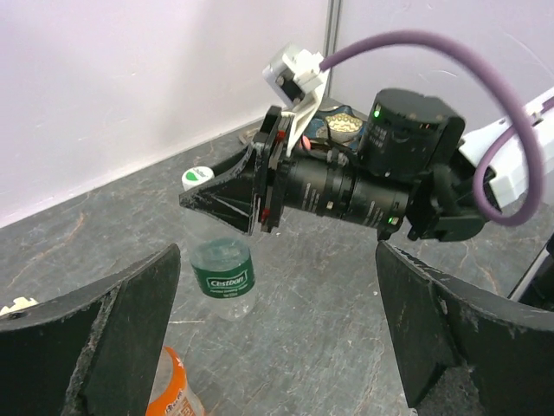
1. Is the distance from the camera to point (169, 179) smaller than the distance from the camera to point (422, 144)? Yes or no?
No
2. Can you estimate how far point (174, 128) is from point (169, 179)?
roughly 145 mm
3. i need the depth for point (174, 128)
Around 815 mm.
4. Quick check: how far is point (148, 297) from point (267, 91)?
My estimate is 913 mm.
